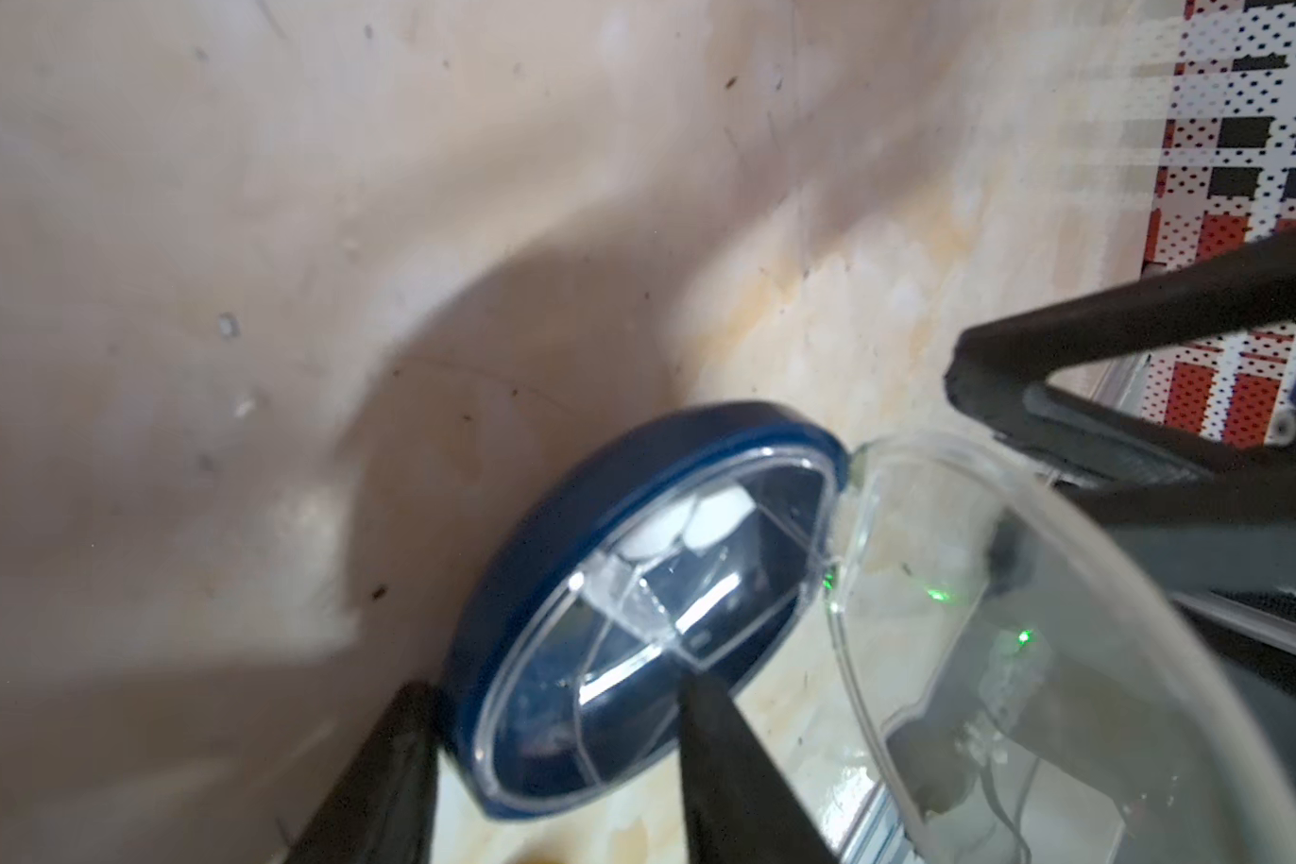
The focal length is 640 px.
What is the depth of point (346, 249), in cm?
7.4
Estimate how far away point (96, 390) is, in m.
0.06
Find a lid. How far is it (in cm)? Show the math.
Position in the image: (738, 465)
Edges: (459, 761), (818, 427)
Apparent size = √((818 - 459)² + (761 - 427)²) = 490 px
Real size ≈ 6.9 cm
Depth = focal length × real size / apparent size = 640 × 6.9 / 490 = 9.0 cm
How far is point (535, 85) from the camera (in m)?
0.09
